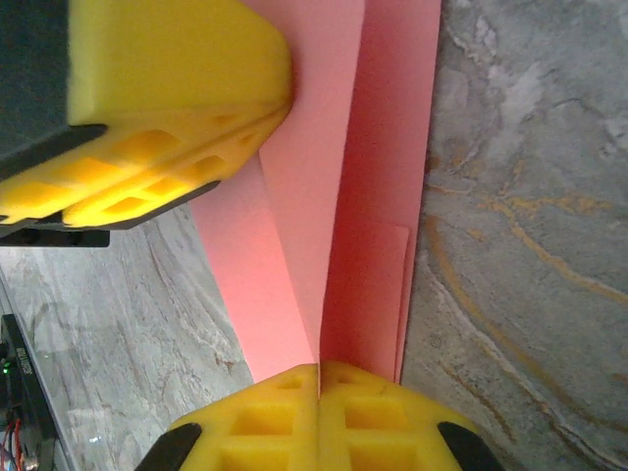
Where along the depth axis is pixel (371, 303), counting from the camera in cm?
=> 8.7 centimeters
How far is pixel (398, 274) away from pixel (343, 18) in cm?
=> 5.7 centimeters
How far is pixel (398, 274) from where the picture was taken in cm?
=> 8.3 centimeters
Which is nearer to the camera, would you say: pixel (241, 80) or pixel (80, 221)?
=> pixel (241, 80)
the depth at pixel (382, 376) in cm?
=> 8.6 centimeters
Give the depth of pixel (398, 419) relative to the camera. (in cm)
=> 7.0 centimeters
